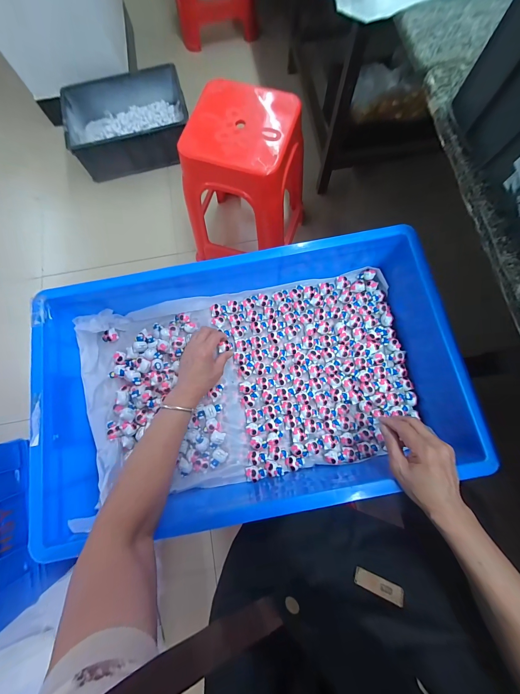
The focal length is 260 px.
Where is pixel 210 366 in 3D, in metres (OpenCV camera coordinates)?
(-0.084, 0.033, 0.434)

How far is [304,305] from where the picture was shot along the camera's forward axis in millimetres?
514

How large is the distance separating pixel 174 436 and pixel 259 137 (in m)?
0.754

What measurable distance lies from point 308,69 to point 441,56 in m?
1.228

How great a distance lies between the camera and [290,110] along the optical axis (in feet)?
2.228

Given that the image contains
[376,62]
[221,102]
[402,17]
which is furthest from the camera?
[376,62]

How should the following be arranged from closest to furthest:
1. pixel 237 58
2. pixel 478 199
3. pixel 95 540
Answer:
pixel 95 540, pixel 478 199, pixel 237 58

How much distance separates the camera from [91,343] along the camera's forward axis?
49.3 centimetres

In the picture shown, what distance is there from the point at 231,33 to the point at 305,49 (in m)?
0.507

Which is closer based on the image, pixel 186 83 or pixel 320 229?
pixel 320 229

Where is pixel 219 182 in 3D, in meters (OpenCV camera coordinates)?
(-0.111, -0.456, 0.709)

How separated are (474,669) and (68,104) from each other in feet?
6.506

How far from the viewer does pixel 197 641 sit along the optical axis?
0.206 m

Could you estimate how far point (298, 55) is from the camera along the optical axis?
1.219 m

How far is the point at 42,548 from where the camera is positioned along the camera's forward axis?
0.343m

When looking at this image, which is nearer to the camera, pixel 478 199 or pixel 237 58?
pixel 478 199

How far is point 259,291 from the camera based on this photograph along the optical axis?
1.701 feet

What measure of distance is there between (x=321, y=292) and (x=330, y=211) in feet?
2.900

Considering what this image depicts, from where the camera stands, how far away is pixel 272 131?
67.5 centimetres

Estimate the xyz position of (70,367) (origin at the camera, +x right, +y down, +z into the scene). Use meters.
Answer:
(-0.334, 0.037, 0.449)

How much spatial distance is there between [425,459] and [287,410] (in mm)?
221

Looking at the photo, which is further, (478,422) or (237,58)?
(237,58)

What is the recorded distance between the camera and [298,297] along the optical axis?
517mm
